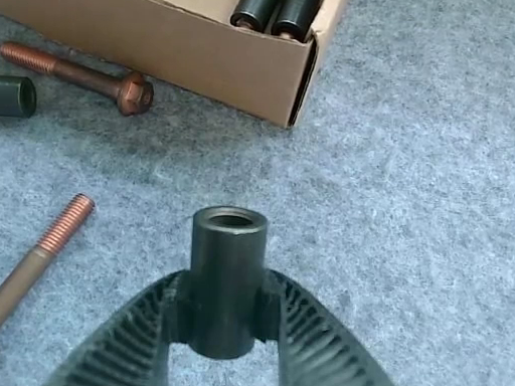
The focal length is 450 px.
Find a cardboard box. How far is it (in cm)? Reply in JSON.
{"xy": [152, 16], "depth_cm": 17.7}
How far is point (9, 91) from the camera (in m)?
0.202
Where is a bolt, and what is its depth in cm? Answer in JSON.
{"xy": [132, 91], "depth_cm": 20.8}
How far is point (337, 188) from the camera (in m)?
0.217
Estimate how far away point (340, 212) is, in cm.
21.3
